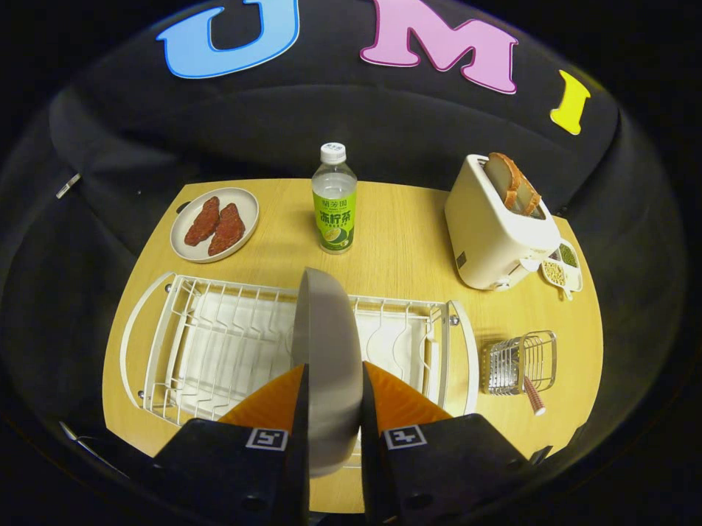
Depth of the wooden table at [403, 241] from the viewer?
approx. 43.8 centimeters
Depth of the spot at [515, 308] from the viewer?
approx. 36.3 centimeters
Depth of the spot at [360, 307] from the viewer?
approx. 35.6 centimeters
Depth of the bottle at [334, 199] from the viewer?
approx. 29.4 centimeters
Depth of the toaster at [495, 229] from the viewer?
approx. 27.5 centimeters
